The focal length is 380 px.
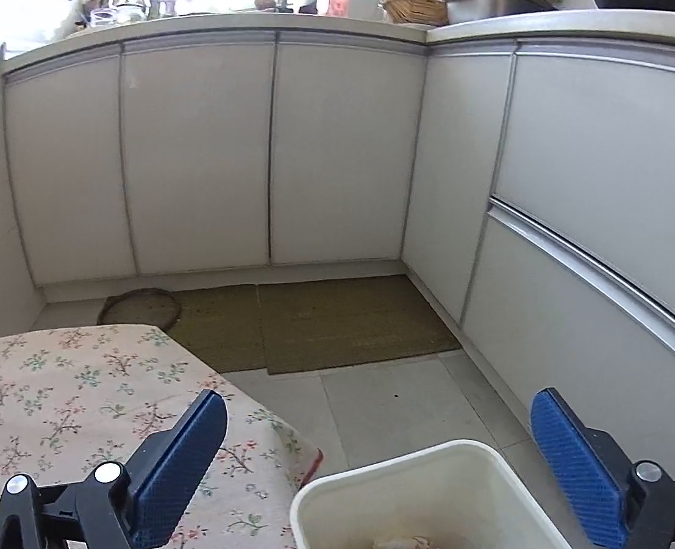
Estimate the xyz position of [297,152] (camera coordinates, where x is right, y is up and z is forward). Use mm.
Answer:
(-109, 320, 951)

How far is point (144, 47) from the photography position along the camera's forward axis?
72.0 centimetres

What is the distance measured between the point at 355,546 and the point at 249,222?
83.4 centimetres

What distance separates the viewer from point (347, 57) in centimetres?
85.7

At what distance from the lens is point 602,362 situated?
43.4 cm

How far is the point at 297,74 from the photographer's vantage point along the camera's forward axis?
0.85 metres

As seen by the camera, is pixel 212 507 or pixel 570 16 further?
pixel 570 16

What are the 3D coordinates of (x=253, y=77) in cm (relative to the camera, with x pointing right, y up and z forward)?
(-22.0, 48.7, 83.2)

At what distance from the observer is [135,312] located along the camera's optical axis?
0.98 m

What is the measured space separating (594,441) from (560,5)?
4.979ft

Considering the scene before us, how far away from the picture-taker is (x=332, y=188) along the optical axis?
3.353 feet

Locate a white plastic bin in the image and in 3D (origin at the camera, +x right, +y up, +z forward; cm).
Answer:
[503, 471], at (16.6, -20.3, 32.0)

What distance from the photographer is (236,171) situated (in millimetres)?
937

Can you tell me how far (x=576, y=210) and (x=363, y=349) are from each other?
0.59 metres

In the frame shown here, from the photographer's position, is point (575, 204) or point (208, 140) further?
point (208, 140)

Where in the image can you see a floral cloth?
(46, 423)

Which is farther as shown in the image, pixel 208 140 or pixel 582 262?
pixel 208 140

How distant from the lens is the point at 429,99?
0.91 metres

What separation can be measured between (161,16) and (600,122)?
5.035ft
